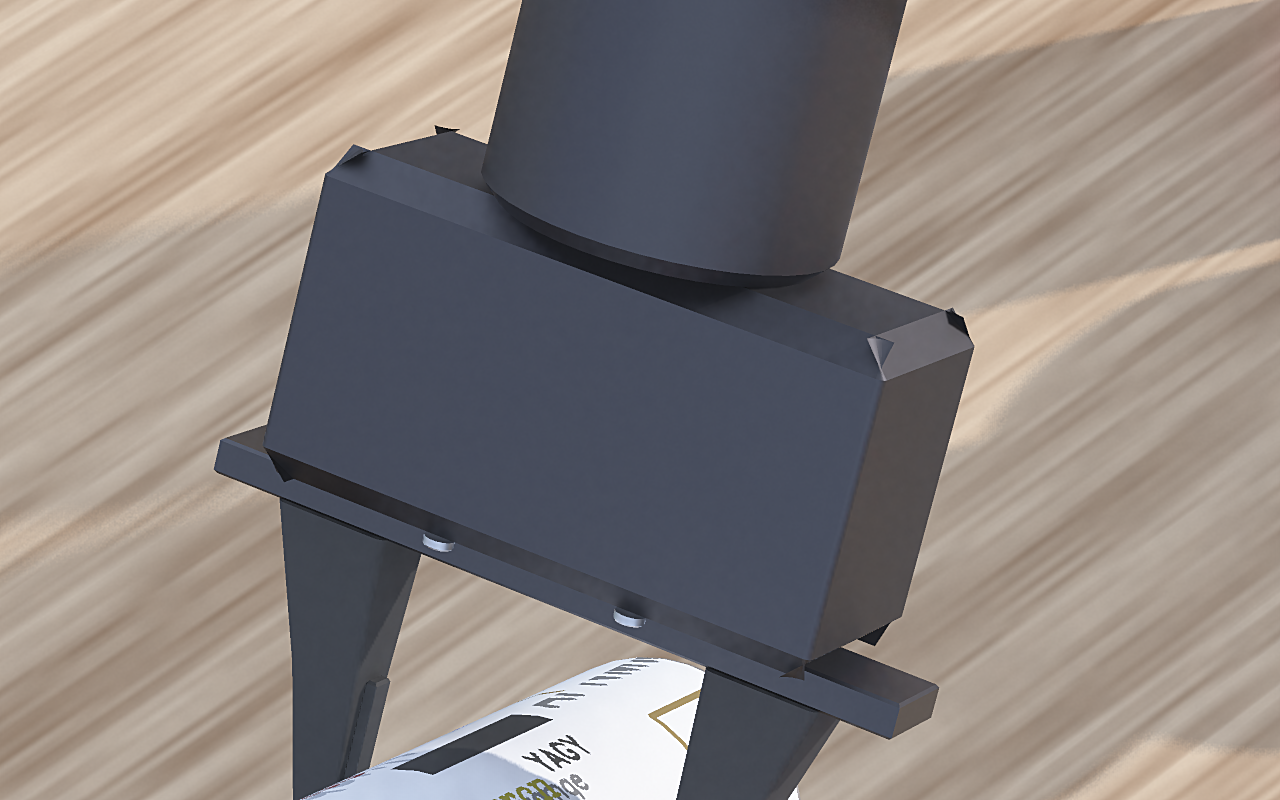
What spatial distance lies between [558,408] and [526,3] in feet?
0.202

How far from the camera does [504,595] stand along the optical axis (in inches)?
43.90

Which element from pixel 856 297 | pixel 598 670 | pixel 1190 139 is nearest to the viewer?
pixel 856 297

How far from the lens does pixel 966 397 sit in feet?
3.744

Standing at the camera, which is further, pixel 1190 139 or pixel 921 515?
pixel 1190 139

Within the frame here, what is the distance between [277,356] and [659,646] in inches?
12.49

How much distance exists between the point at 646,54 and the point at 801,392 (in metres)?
0.055

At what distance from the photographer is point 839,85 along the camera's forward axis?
0.812 meters

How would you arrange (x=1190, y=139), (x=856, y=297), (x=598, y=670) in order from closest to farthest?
(x=856, y=297) < (x=598, y=670) < (x=1190, y=139)

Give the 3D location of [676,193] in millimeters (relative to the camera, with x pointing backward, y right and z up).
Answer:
(-808, 5, 30)

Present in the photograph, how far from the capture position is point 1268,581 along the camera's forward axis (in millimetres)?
1119

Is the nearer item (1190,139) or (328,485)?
(328,485)

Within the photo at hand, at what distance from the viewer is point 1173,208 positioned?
1.167m

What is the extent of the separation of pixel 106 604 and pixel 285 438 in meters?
0.269

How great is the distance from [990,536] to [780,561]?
310 mm

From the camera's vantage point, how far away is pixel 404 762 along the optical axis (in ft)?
2.786

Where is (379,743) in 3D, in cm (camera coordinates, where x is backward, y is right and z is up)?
(-109.7, -5.2, -6.9)

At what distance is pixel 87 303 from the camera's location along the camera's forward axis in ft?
3.777

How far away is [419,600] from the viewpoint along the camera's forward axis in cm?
111.4

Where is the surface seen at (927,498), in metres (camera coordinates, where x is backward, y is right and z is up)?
(-0.842, 0.044, -0.015)

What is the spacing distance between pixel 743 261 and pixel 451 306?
50mm

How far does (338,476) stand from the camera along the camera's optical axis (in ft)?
2.786
